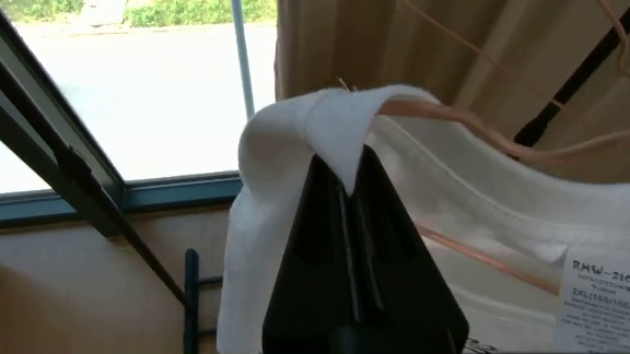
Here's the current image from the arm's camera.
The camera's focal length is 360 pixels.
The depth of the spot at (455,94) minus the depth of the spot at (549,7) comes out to twelve centimetres.
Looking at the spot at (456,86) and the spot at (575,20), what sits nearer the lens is the spot at (575,20).
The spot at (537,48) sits fifty-one centimetres from the camera.
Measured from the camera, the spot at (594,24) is forty-eight centimetres away.
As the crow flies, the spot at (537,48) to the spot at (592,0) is eight centimetres.
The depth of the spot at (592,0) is forty-six centimetres.
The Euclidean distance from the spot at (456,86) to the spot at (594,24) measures nineteen centimetres.
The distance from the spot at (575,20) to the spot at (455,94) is eighteen centimetres.
